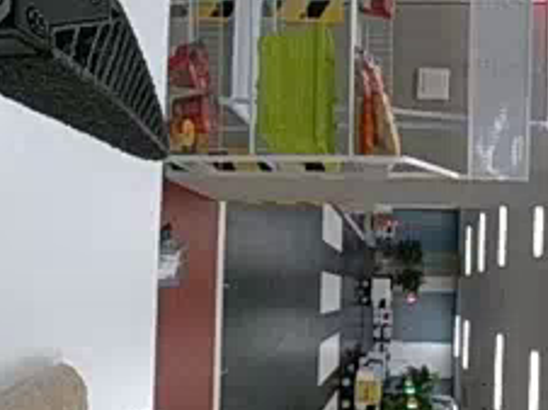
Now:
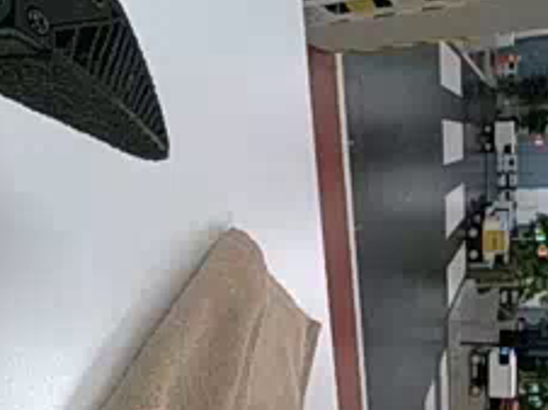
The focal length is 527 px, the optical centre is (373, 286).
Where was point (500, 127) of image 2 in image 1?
[377, 283]
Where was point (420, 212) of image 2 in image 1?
[294, 358]
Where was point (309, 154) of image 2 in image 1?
[147, 306]
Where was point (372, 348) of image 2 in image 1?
out of view
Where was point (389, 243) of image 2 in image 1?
[257, 389]
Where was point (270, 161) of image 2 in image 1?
[98, 312]
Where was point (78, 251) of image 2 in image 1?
out of view
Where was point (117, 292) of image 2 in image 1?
out of view
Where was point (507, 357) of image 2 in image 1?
out of view
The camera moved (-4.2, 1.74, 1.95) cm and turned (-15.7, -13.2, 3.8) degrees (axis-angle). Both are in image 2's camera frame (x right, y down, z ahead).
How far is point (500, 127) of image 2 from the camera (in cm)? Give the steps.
Match in image 1: (377, 283)
Lens distortion: small
Without the rotation = (377, 283) rotated by (15.7, 13.2, -3.8) degrees = (499, 127)
Shift in x = 499 - 500 = -1 px, too small to triangulate
Depth by eye ≈ 1190.5 cm
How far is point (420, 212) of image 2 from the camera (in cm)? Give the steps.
Match in image 1: (294, 358)
Lens distortion: small
Without the rotation = (294, 358) rotated by (15.7, 13.2, -3.8) degrees = (417, 213)
Shift in x = 417 - 420 = -3 px, too small to triangulate
Depth by eye ≈ 524.6 cm
